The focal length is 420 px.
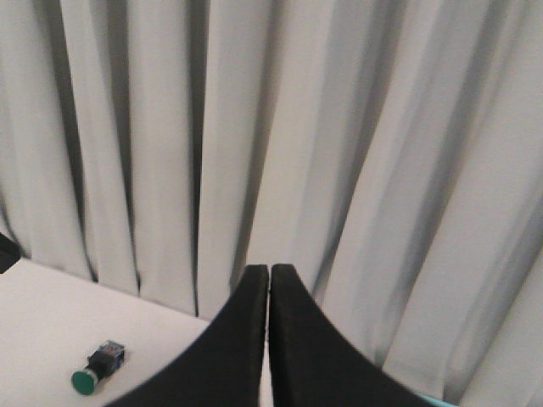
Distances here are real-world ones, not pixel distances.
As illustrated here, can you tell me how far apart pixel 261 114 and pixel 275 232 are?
0.166 meters

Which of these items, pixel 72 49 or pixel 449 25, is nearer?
pixel 449 25

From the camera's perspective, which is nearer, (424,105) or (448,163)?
(424,105)

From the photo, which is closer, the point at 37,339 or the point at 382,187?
the point at 382,187

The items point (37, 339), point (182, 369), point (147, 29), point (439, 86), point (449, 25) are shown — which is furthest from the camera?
point (37, 339)

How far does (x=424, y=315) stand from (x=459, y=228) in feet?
0.477

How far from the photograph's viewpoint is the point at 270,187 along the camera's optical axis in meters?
0.570

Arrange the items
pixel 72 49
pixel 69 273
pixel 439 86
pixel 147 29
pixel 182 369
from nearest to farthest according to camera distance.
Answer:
pixel 182 369 → pixel 439 86 → pixel 147 29 → pixel 72 49 → pixel 69 273

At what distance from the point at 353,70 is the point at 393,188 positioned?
15.5 cm

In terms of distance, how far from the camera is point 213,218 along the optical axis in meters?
0.613

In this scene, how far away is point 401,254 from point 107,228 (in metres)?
0.473

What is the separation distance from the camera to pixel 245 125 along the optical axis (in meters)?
0.549

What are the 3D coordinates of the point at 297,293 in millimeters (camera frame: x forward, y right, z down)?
(94, 6, 23)

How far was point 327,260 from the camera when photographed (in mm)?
625

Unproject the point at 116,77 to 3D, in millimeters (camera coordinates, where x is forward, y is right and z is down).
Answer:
(584, -211, -161)

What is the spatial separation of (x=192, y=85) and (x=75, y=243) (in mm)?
401

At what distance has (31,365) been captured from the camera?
0.629 m

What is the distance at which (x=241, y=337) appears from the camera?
76mm

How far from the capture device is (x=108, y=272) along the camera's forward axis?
0.776 metres

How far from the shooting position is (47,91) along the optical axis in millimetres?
626

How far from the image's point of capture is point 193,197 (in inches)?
25.16

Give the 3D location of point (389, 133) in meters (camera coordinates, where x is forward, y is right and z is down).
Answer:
(0.486, 0.139, -0.070)

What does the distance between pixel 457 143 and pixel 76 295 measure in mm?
682
